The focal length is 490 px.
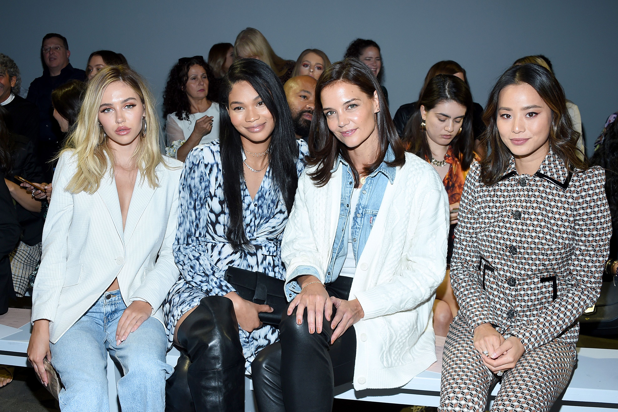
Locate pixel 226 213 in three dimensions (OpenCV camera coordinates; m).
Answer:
(-0.34, 0.03, 1.99)

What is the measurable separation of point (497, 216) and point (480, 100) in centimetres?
336

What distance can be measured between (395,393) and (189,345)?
0.76m

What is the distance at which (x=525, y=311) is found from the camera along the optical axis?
171 centimetres

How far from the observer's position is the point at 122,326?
175 cm

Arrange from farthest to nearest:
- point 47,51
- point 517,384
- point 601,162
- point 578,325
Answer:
point 47,51, point 601,162, point 578,325, point 517,384

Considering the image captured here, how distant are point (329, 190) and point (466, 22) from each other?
3.53 meters

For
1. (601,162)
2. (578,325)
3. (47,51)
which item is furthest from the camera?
(47,51)

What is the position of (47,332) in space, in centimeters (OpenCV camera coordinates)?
(-96, 46, 179)

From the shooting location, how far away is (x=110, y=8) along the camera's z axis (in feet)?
17.4

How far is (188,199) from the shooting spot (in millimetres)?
1979

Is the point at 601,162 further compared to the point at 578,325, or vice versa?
the point at 601,162

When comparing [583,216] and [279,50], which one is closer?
[583,216]

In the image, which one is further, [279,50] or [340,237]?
[279,50]

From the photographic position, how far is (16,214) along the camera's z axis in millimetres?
2451

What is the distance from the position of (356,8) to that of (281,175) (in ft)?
10.9

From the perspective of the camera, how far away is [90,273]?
1.88m

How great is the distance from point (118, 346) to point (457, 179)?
5.96 ft

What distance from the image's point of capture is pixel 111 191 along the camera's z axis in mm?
1940

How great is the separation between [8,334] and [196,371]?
1.07 meters

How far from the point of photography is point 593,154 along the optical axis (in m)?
2.52

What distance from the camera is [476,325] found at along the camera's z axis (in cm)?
169

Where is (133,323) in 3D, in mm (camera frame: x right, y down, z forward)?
(-640, 426, 1770)
